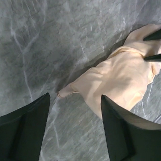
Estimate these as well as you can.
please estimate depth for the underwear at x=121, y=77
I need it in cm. 18.0
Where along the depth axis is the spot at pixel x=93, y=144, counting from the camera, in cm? 28.3
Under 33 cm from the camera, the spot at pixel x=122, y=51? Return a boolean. True
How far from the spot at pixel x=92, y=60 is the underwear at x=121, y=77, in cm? 5.3
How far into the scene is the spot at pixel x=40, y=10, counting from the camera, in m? 0.145
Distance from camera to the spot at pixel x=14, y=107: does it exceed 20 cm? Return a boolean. False
